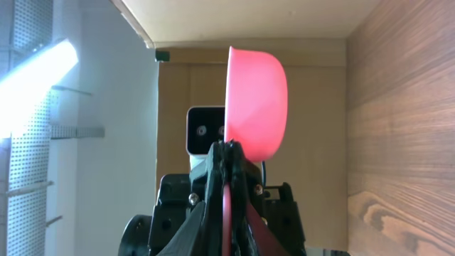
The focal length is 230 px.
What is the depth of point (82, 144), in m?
2.150
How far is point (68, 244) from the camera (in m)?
2.025
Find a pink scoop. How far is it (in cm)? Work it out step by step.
Pixel: (257, 87)
Edges: (225, 103), (287, 107)
Span in pixels = √((287 − 225)² + (107 − 103)²) = 62 px
Actual span ≈ 3.4 cm
Depth = focal length × actual span / span in pixels = 230 × 3.4 / 62 = 12.6 cm
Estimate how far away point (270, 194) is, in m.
0.171
